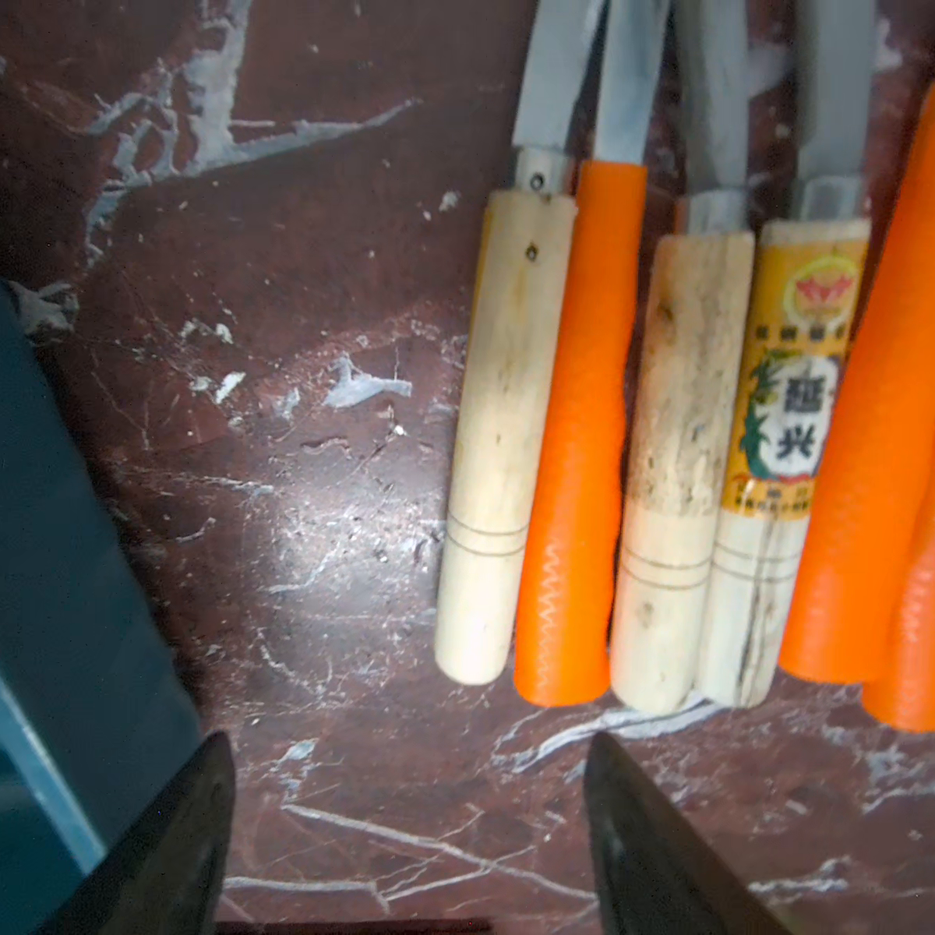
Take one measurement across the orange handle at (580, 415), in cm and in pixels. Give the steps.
Actual span ≈ 14.3 cm
Edge pixels: (559, 705), (600, 162)
Span in the image = √((600 − 559)² + (705 − 162)²) = 545 px
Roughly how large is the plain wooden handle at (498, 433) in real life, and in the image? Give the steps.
Actual span ≈ 12.6 cm
Edge pixels: (463, 682), (533, 193)
Span in the image = √((533 − 463)² + (682 − 193)²) = 494 px
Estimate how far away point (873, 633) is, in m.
0.15
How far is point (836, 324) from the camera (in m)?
0.12
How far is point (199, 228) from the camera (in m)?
0.14
